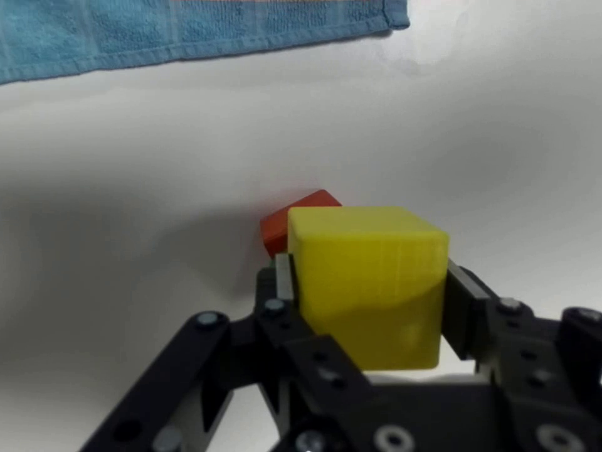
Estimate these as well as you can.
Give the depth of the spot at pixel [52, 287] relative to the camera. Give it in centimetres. Roughly 28.2 centimetres.
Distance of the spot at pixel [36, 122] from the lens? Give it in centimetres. Roughly 25.5 centimetres.
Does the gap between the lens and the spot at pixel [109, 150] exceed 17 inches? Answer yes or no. No.
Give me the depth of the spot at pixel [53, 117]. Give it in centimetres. Roughly 25.6 centimetres.
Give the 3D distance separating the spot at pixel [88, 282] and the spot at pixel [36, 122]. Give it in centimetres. Roughly 10.8 centimetres.
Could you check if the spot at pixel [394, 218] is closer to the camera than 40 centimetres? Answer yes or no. Yes.
